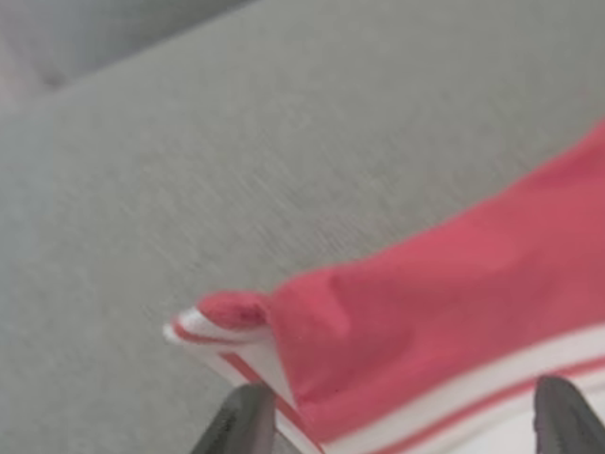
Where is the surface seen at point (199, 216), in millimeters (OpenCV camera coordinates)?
(-39, -3, 270)

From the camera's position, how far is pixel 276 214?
261mm

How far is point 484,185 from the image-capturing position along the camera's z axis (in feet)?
0.812

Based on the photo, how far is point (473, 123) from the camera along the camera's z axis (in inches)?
10.65

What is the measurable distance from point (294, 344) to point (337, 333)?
1.2cm

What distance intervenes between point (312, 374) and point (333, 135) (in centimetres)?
13.0

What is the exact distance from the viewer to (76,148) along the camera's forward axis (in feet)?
1.048

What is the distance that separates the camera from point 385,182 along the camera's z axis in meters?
0.259

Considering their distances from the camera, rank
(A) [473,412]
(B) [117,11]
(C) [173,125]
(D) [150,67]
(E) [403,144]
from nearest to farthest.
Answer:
(A) [473,412], (E) [403,144], (C) [173,125], (D) [150,67], (B) [117,11]

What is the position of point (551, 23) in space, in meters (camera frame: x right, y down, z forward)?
(0.112, -0.091, 0.304)

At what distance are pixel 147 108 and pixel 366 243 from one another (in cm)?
14.0

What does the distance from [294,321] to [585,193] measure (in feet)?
0.362

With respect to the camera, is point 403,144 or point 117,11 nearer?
point 403,144

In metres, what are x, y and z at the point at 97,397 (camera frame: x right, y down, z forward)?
(-0.068, 0.057, 0.226)

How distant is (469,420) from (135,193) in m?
0.172

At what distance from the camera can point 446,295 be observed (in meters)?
0.190

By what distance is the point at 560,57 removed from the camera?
287 millimetres

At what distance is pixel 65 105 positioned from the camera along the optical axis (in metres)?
0.349

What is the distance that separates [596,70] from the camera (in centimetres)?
27.6

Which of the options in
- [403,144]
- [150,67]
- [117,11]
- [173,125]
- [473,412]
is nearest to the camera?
[473,412]

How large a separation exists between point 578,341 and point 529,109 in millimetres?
120

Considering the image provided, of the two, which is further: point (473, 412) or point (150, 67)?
point (150, 67)

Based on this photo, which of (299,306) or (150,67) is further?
(150,67)
